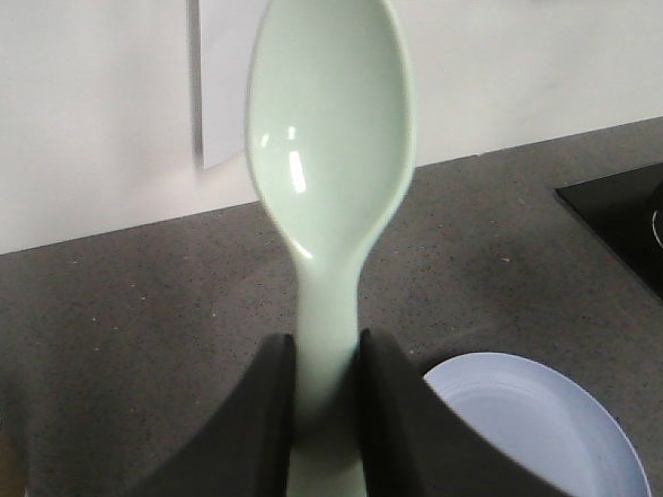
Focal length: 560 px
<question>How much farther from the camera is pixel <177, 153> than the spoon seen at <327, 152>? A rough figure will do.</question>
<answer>About 476 millimetres further away.</answer>
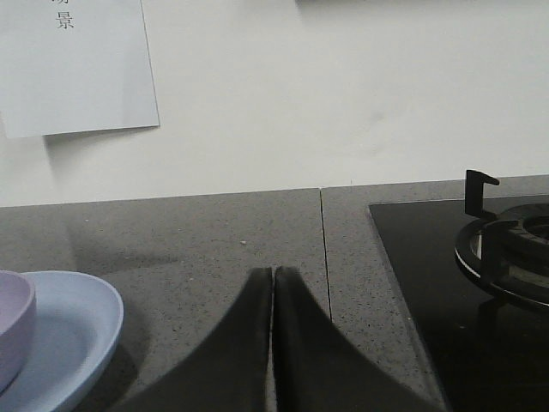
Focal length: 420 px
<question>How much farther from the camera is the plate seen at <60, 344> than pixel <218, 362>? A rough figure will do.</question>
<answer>About 240 millimetres further away.</answer>
